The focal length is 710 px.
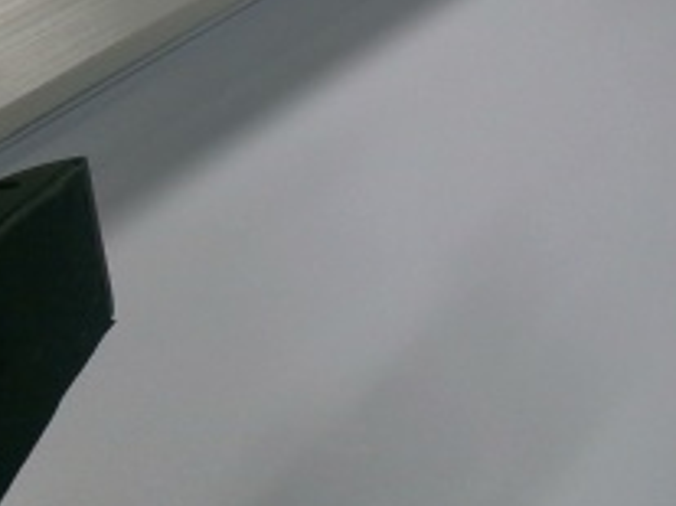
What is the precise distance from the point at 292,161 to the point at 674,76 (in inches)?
5.01

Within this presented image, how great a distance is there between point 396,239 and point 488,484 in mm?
66

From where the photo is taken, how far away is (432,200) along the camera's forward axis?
0.645 feet

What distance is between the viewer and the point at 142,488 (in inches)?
6.19

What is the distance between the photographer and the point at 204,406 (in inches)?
6.56

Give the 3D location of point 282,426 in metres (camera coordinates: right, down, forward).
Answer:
(-0.012, 0.039, 0.164)

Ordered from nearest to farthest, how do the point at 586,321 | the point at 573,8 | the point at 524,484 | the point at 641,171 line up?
the point at 524,484 < the point at 586,321 < the point at 641,171 < the point at 573,8

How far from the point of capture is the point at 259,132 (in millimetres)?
211

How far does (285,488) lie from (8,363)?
89 millimetres

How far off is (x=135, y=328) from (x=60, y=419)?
2.6 centimetres

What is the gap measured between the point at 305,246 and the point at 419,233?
0.03 metres

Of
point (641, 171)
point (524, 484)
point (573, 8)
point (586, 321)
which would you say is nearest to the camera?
point (524, 484)

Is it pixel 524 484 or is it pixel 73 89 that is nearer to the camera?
pixel 524 484

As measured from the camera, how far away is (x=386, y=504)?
0.505 feet

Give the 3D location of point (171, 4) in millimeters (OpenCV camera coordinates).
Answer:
(-51, -77, 219)

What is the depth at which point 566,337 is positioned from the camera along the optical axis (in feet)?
0.57

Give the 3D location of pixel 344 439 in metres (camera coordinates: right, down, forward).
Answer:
(0.002, 0.041, 0.162)

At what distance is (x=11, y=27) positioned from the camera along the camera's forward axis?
215 millimetres

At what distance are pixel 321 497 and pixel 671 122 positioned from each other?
151mm

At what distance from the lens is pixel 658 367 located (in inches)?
6.63

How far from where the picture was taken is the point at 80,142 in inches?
8.27

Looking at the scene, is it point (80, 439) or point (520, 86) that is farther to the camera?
point (520, 86)

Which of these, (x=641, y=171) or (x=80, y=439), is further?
(x=641, y=171)
